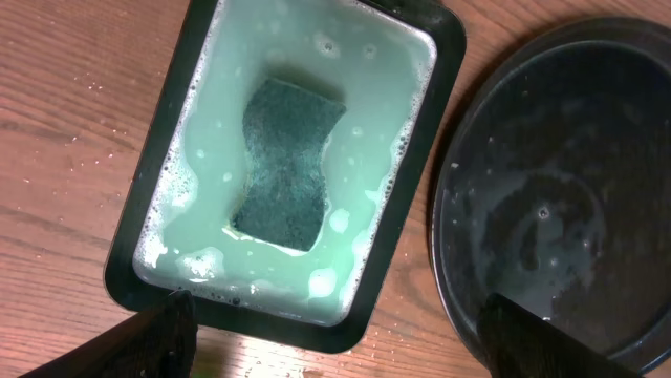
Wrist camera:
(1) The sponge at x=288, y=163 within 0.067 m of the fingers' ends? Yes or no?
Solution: No.
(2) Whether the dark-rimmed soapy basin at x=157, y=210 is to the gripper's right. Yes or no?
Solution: No.
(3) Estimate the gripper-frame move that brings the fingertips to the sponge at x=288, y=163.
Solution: Left by 0.035 m, then down by 0.021 m, then forward by 0.163 m.
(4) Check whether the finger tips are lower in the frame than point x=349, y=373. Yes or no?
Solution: No.
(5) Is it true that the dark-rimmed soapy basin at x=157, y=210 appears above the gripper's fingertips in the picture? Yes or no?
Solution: Yes.
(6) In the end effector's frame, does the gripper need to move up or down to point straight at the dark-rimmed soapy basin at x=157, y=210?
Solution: Down.
